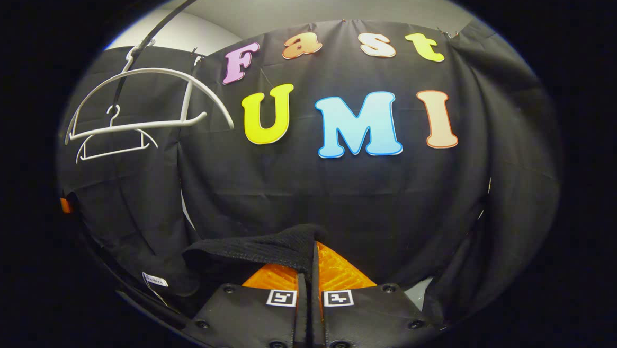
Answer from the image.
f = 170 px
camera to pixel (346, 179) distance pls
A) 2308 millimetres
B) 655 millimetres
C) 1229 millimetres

B

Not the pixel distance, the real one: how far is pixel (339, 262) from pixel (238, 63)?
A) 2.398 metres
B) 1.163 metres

B

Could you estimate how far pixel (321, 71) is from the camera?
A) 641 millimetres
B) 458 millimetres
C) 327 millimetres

A

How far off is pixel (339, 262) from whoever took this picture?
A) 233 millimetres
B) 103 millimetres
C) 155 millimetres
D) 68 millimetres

B

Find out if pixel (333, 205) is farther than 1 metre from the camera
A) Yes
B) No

B

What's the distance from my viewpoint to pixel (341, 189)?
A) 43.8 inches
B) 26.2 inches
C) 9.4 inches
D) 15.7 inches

B

